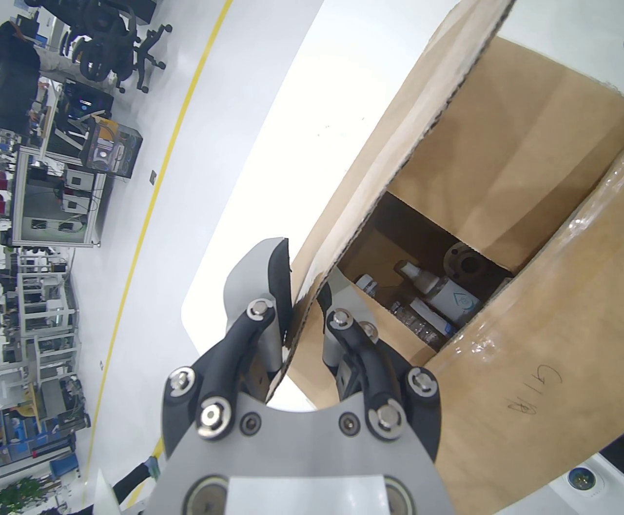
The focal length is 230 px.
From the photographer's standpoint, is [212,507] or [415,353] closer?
[212,507]

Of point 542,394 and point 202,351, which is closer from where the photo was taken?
point 542,394

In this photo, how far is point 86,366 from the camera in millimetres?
3429

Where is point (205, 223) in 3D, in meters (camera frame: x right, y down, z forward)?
(-0.696, -0.262, 1.652)

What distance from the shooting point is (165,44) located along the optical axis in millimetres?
2094

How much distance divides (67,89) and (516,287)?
4260mm

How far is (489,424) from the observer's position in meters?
0.147

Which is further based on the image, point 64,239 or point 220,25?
point 64,239

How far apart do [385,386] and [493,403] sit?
14.4cm

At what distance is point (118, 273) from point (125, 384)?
4.135ft

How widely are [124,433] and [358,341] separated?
388.0 centimetres

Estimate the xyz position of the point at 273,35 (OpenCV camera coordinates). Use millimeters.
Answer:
(-182, -1339, 1320)

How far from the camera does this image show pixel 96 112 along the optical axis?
2824 millimetres

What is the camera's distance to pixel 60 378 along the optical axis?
3784 mm

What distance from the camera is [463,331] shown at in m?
0.154

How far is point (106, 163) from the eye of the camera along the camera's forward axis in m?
2.260

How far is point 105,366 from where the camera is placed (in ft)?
9.524
